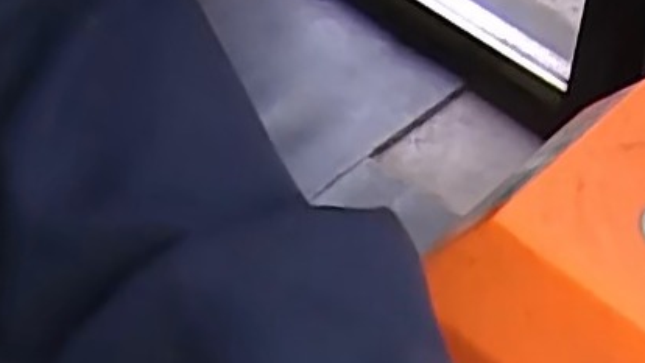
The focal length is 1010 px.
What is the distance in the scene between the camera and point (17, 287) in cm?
28.0

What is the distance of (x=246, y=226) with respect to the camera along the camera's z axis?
0.841 feet

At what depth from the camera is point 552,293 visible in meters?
0.332

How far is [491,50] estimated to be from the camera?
168.4cm

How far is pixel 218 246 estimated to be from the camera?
25.6 centimetres

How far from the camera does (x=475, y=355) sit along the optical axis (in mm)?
364

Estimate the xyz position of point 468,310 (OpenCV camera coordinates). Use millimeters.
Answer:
(52, 46, 353)

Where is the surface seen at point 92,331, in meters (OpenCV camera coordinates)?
(-0.057, 0.038, 0.265)

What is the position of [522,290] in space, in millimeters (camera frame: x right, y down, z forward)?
(68, 37, 336)

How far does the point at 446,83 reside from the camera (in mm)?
1601

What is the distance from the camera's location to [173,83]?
0.291m

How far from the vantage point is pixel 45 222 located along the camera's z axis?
0.263 m
